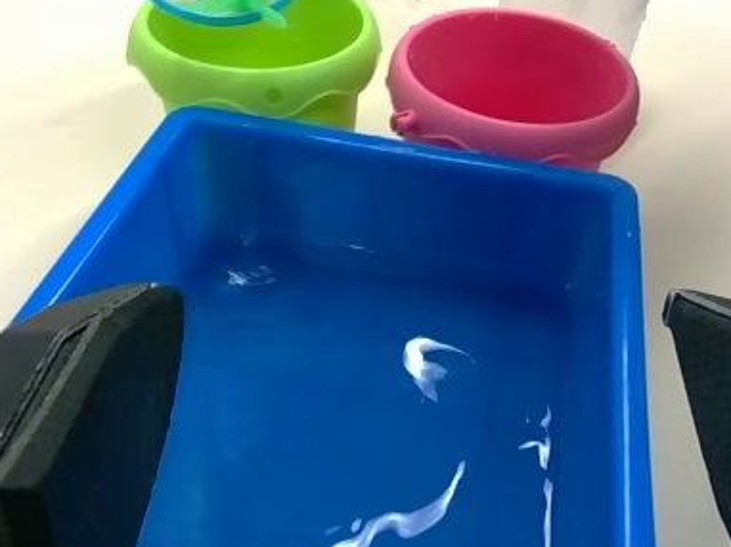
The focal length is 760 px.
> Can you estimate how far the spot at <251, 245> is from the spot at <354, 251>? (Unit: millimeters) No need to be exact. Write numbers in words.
forty-five millimetres
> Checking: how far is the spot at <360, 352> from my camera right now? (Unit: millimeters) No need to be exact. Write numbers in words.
two hundred ninety-one millimetres
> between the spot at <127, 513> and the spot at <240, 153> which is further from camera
the spot at <240, 153>
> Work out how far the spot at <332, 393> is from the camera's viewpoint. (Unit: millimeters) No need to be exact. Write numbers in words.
two hundred seventy-six millimetres
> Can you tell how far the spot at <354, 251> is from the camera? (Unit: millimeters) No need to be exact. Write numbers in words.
three hundred eleven millimetres
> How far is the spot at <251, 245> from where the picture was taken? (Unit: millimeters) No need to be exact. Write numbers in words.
three hundred twenty millimetres
